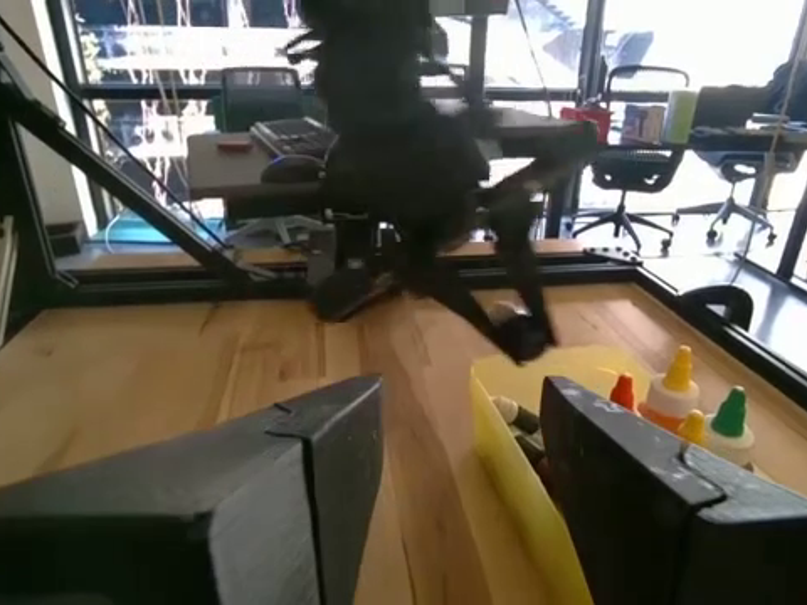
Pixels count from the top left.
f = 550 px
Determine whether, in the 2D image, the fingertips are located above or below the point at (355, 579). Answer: above
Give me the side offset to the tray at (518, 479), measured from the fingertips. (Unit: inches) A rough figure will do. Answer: 2 to the right
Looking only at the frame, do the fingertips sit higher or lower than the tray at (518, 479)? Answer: higher
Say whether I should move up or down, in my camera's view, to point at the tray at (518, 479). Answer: down
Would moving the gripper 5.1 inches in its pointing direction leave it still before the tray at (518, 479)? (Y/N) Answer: Y
